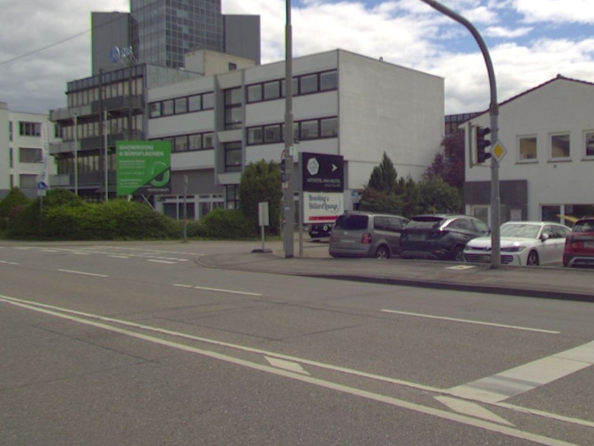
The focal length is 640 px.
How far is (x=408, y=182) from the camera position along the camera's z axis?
47.6 m

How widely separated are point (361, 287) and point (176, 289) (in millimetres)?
3720

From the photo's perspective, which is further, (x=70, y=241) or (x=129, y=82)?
(x=129, y=82)

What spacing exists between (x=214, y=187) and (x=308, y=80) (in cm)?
1379

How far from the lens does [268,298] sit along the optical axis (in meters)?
11.7

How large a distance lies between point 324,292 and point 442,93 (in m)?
49.1

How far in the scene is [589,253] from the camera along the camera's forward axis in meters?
14.3

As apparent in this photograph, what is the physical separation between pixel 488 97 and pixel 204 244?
22.6 m

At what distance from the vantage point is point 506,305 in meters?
10.4

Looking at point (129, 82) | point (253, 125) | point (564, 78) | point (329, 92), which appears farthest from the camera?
point (129, 82)

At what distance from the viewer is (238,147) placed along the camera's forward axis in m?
60.7

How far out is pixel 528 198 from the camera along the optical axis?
31236mm

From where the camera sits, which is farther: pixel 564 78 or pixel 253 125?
pixel 253 125

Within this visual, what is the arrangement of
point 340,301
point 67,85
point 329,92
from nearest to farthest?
point 340,301 → point 329,92 → point 67,85

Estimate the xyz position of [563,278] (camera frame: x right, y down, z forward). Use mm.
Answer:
(5396, 1111, 12459)

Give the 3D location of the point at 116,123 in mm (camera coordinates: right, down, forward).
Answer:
(-18579, -10180, 70646)

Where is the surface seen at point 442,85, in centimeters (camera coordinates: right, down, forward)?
(1354, -1241, 5819)

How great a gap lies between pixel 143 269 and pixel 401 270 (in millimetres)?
7817

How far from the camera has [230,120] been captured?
60.0 meters

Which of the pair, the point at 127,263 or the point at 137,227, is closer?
the point at 127,263

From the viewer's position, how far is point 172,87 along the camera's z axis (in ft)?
208

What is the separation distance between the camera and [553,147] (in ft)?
102

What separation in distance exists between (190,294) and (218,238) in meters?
25.3
